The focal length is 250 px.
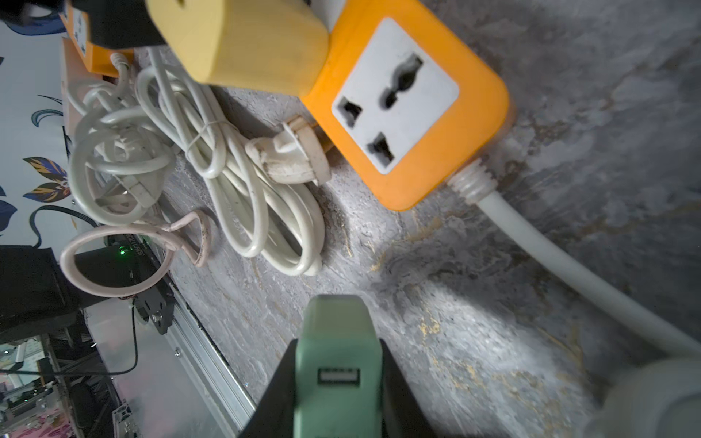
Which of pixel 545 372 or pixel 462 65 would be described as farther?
pixel 545 372

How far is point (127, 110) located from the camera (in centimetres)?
17.2

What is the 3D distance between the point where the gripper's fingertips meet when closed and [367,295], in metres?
0.05

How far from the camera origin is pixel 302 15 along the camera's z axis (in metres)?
0.08

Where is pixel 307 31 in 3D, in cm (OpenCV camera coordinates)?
(-1.1, -5.5, 7.9)

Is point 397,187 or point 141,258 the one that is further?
point 141,258

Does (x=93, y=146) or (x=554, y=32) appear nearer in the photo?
(x=554, y=32)

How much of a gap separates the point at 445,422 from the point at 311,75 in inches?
6.53

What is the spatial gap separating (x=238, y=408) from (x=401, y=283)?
0.24 metres

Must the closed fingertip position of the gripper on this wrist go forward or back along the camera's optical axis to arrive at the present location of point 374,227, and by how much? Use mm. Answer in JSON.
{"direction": "forward", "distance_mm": 34}

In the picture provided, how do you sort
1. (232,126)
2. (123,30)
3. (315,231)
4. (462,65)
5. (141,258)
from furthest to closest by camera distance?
(141,258) > (232,126) > (315,231) > (123,30) > (462,65)

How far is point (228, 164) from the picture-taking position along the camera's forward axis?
0.496 ft

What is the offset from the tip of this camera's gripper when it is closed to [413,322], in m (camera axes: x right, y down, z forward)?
(0.037, 0.001, 0.032)

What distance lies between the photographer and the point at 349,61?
3.36 inches

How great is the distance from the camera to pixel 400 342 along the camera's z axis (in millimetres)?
134

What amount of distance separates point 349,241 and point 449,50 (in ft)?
0.31

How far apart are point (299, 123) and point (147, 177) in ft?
0.43

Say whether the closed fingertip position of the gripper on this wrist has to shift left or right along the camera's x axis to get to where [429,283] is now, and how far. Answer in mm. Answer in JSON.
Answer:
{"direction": "right", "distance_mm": 42}

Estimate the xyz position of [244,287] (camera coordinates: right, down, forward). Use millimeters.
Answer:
(-81, 57, 207)

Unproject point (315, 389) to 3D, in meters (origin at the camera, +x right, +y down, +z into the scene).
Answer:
(-0.007, 0.048, 0.073)

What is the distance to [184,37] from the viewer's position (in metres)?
0.07

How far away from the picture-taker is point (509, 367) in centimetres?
10.6

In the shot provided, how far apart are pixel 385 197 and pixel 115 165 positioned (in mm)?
175

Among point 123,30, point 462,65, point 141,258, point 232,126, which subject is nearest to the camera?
point 462,65

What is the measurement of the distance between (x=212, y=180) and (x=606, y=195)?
18.8 centimetres

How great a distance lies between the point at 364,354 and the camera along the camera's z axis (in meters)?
0.07

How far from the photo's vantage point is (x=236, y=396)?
24.8cm
